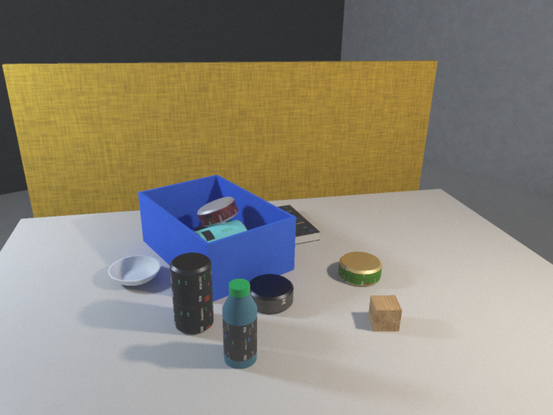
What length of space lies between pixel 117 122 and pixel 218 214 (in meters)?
0.490

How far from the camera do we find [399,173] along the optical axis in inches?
60.26

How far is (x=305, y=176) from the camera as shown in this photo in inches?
57.42

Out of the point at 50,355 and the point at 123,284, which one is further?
the point at 123,284

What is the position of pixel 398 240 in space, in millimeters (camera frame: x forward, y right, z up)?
(1106, 286, -77)

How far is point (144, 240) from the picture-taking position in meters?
1.072

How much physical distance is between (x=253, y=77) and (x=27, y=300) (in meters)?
0.792

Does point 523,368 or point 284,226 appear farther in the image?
point 284,226

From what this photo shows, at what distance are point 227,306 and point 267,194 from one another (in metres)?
0.795

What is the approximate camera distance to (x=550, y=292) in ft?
3.008

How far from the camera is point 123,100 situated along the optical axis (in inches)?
49.36

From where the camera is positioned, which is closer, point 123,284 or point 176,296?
point 176,296

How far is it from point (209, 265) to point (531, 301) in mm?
607

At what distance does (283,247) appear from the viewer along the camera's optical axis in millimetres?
935

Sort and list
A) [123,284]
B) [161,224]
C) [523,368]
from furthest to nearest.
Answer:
[161,224]
[123,284]
[523,368]

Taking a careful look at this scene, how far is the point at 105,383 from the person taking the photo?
0.680 m

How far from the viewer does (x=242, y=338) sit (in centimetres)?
68.9

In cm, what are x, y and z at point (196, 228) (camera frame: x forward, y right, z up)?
(105.3, -17.8, -4.7)

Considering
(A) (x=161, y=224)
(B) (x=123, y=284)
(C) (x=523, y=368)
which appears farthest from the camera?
(A) (x=161, y=224)

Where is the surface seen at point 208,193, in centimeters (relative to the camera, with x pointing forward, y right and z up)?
(114.0, -16.4, 3.4)

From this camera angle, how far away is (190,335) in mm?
781

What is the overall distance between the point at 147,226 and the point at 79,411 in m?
0.465

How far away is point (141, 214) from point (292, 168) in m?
0.541
